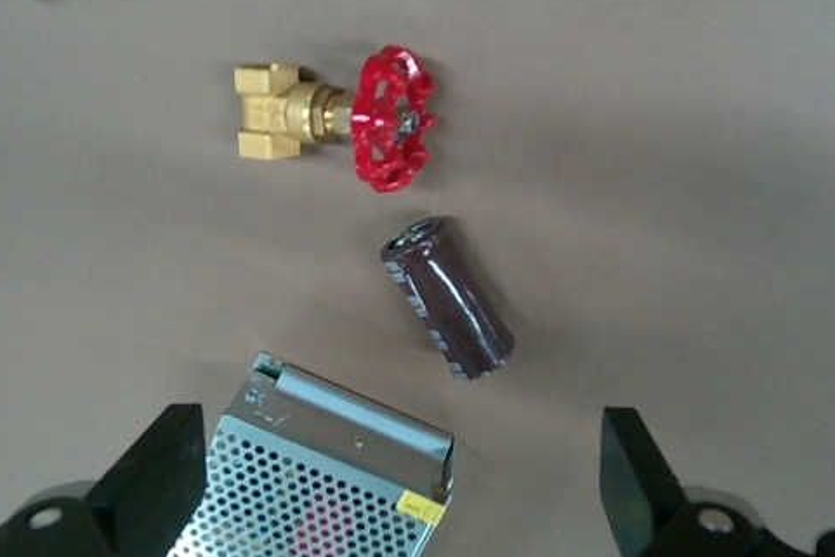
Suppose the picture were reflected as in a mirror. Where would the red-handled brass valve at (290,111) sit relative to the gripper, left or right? Right.
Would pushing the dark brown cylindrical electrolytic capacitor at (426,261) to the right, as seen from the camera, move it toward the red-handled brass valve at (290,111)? No.
